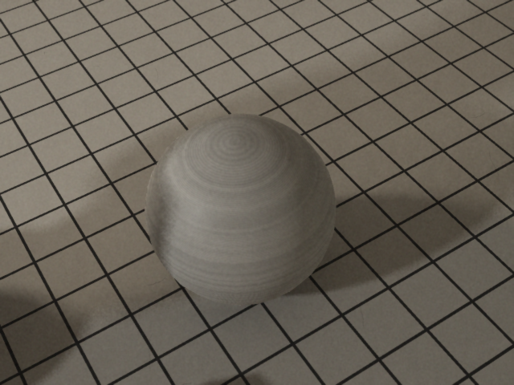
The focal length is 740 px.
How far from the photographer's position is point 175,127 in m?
0.337

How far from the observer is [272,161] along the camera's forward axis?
0.760 feet

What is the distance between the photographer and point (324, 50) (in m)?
0.370

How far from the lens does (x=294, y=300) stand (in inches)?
10.73

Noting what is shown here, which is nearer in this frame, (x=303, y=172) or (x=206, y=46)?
(x=303, y=172)

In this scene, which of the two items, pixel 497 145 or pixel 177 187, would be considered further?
pixel 497 145

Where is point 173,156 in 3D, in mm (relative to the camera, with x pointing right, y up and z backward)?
(-27, 12, -241)

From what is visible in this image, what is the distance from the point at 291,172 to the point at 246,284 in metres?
0.039

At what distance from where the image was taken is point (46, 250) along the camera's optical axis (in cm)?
29.3

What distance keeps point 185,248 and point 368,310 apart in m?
0.077

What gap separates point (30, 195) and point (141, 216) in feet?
0.166

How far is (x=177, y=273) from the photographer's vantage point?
243mm

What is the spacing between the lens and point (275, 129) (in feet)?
0.796

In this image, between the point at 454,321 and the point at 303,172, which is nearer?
the point at 303,172

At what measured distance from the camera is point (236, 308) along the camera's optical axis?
0.890 feet

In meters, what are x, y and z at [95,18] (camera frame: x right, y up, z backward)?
(-0.087, 0.094, -0.396)

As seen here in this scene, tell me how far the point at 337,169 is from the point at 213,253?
0.336 ft
